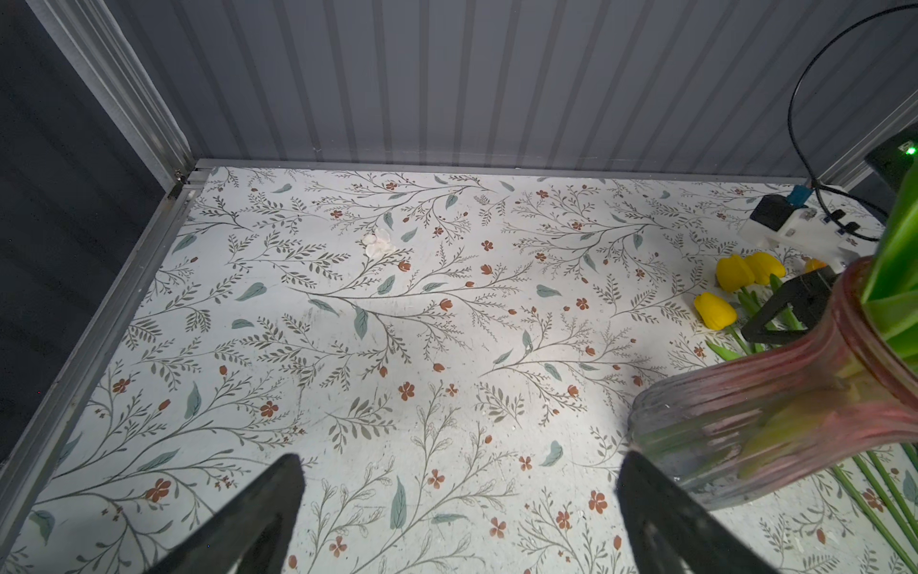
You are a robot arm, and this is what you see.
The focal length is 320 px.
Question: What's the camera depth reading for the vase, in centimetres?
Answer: around 21.5 cm

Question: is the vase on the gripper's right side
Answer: yep

